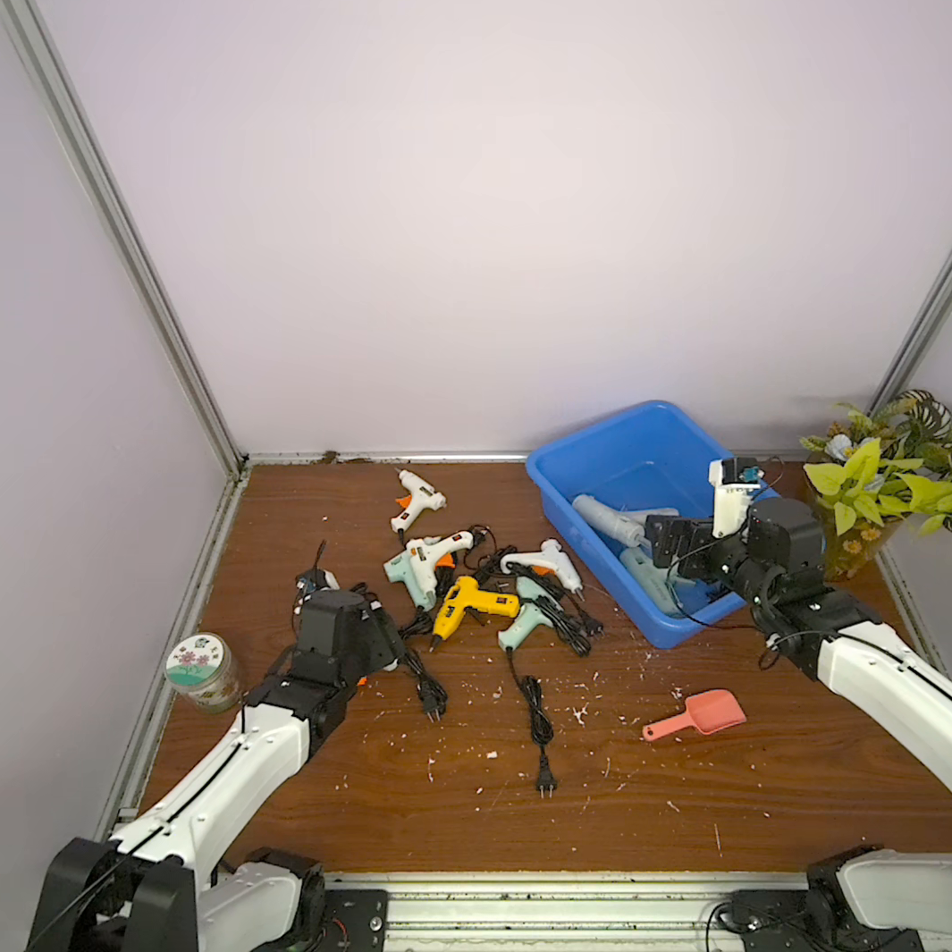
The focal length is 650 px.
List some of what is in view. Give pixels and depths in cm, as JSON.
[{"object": "small mint glue gun", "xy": [532, 615], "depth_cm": 99.7}, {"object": "black power cord with plug", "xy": [542, 728], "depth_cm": 89.7}, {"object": "potted green plant", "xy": [863, 472], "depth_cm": 87.2}, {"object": "pink plastic scoop", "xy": [718, 709], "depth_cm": 91.2}, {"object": "small white glue gun", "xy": [422, 495], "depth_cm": 117.2}]
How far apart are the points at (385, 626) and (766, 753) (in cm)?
54.5
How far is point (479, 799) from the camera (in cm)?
85.0
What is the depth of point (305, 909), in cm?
66.3
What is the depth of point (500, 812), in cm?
83.8
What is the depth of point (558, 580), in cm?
105.4
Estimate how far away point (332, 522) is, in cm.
115.6
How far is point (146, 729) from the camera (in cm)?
96.2
